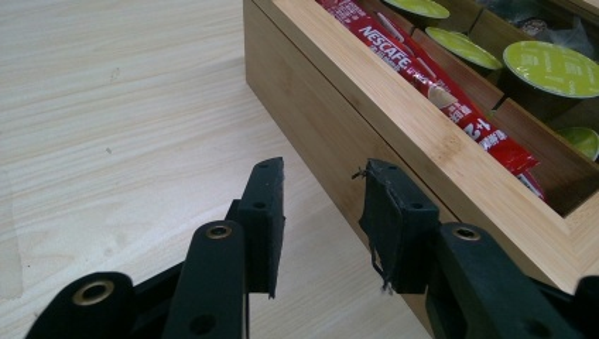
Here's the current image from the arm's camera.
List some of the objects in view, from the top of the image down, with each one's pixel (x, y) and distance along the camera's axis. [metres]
1. red coffee stick packet: [394, 45], 0.166 m
2. wooden box: [338, 103], 0.154 m

